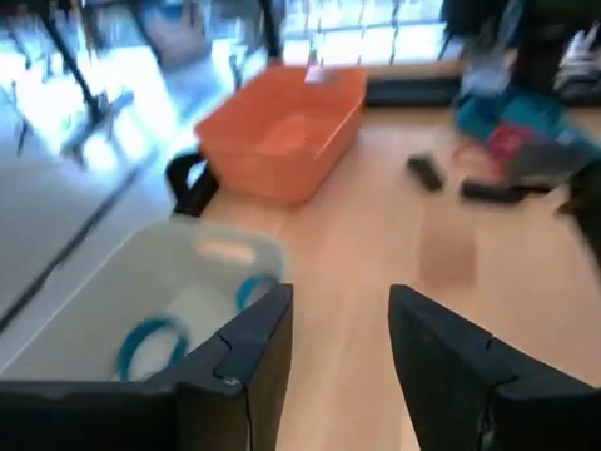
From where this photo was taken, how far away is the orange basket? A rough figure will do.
0.55 meters
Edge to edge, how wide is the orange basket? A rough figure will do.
0.18 meters
